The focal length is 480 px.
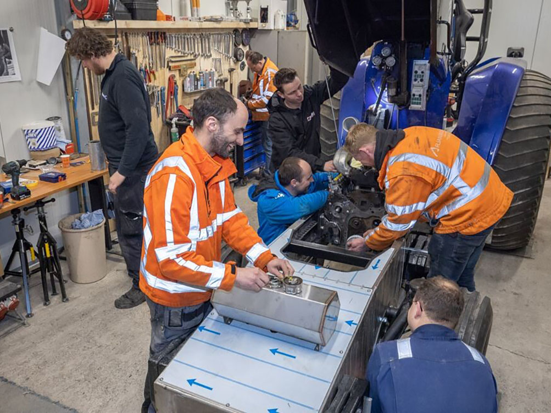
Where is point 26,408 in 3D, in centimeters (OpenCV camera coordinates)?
(-119, 97, 230)

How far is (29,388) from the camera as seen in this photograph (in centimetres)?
242

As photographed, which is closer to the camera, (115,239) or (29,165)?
(29,165)

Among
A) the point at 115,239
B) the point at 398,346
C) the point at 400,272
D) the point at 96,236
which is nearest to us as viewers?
the point at 398,346

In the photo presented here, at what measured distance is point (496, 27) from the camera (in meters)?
5.54

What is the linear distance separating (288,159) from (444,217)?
32.6 inches

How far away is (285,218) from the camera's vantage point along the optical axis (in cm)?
238

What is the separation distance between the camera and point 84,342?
276cm

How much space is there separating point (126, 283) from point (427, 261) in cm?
208

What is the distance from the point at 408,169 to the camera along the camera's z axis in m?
2.08

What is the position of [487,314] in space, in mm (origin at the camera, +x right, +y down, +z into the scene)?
(855, 435, 1935)

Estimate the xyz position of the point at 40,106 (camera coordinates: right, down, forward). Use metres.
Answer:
(-1.76, -0.75, 3.59)

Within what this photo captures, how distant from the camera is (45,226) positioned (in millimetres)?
3201

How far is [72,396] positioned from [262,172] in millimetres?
3475

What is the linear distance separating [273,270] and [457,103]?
2.66 metres

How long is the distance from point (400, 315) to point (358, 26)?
1541mm

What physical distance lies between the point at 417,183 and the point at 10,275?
2.93 metres

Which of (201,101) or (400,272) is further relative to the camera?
(400,272)

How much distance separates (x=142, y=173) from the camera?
9.99 ft

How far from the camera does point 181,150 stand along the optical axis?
159 cm

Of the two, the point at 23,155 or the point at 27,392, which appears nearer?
the point at 27,392

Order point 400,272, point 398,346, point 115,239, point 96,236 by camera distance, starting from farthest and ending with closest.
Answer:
1. point 115,239
2. point 96,236
3. point 400,272
4. point 398,346

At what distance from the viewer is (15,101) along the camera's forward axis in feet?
11.2
